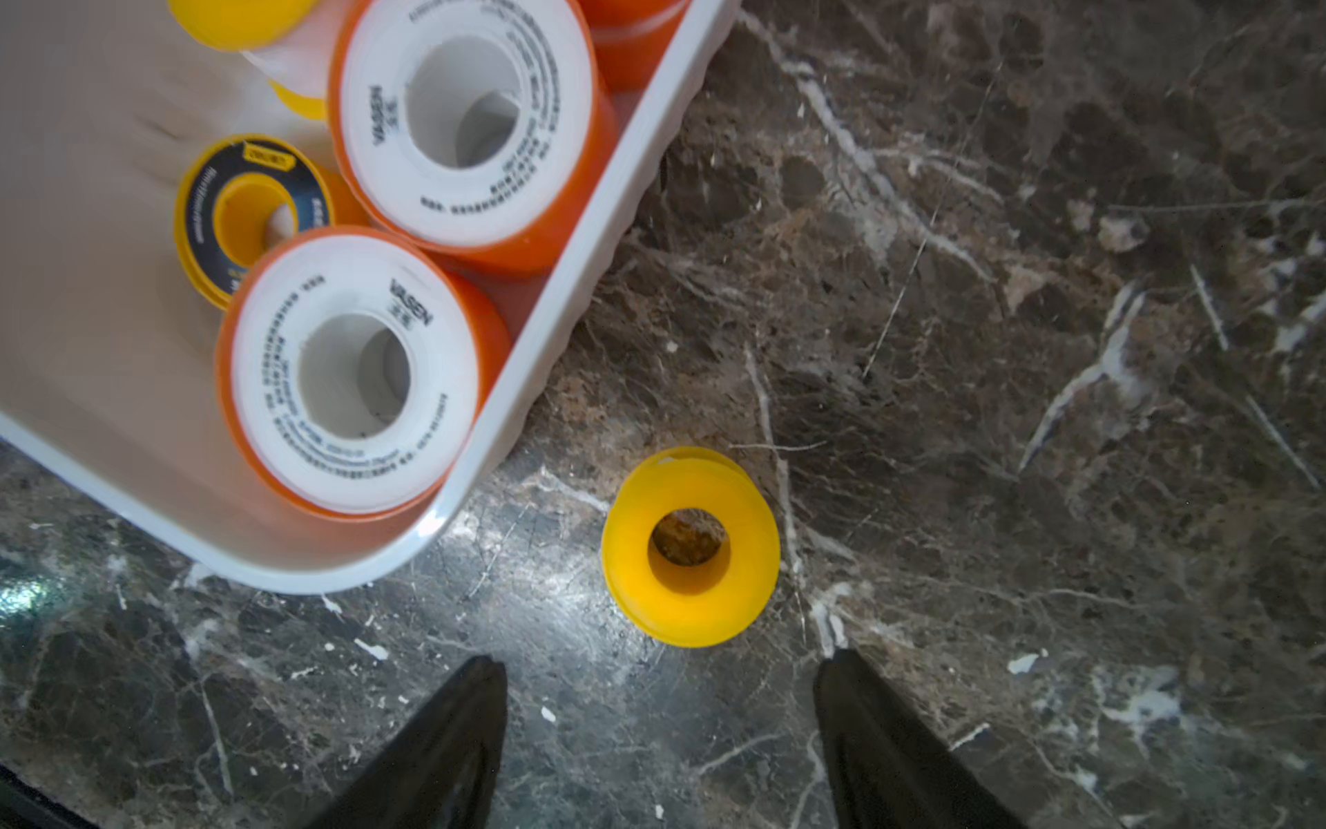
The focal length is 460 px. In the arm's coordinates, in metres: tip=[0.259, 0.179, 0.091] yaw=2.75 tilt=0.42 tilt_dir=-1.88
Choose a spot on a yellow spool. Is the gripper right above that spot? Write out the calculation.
Yellow spool: at (693, 606)
Going straight down, the gripper lands at: (671, 553)
Error right in the image ≈ 0.008 m
Error up in the image ≈ -0.011 m
Image right, in the arm's axes = (cos(yaw), sin(yaw)) = (cos(2.75), sin(2.75)) = (-0.924, 0.382)
Image up, in the arm's axes = (-sin(yaw), cos(yaw)) = (-0.382, -0.924)
Move = error right × image right + error up × image up = 0.008 × (-0.924, 0.382) + (-0.011) × (-0.382, -0.924) = (-0.003, 0.013) m
Goal = tip + move = (0.259, 0.179) + (-0.003, 0.013) = (0.256, 0.192) m
Length of the move = √((-0.003)² + 0.013²) = 0.013 m
Lined up (within 0.02 m)? 0.013 < 0.02, so yes
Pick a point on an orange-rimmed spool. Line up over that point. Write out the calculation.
Orange-rimmed spool: at (361, 347)
Going straight down, the gripper lands at: (671, 553)
Error right in the image ≈ -0.086 m
Error up in the image ≈ 0.065 m
Image right, in the arm's axes = (cos(yaw), sin(yaw)) = (cos(2.75), sin(2.75)) = (-0.924, 0.382)
Image up, in the arm's axes = (-sin(yaw), cos(yaw)) = (-0.382, -0.924)
Move = error right × image right + error up × image up = -0.086 × (-0.924, 0.382) + 0.065 × (-0.382, -0.924) = (0.055, -0.093) m
Goal = tip + move = (0.259, 0.179) + (0.055, -0.093) = (0.314, 0.086) m
Length of the move = √(0.055² + (-0.093)²) = 0.108 m
Lined up to begin with (within 0.02 m)? 0.108 ≥ 0.02, so no
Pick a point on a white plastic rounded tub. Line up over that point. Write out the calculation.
White plastic rounded tub: at (117, 99)
Going straight down, the gripper lands at: (671, 553)
Error right in the image ≈ -0.168 m
Error up in the image ≈ 0.135 m
Image right, in the arm's axes = (cos(yaw), sin(yaw)) = (cos(2.75), sin(2.75)) = (-0.924, 0.382)
Image up, in the arm's axes = (-sin(yaw), cos(yaw)) = (-0.382, -0.924)
Move = error right × image right + error up × image up = -0.168 × (-0.924, 0.382) + 0.135 × (-0.382, -0.924) = (0.104, -0.189) m
Goal = tip + move = (0.259, 0.179) + (0.104, -0.189) = (0.363, -0.010) m
Length of the move = √(0.104² + (-0.189)²) = 0.216 m
Lined up to begin with (within 0.02 m)? 0.216 ≥ 0.02, so no
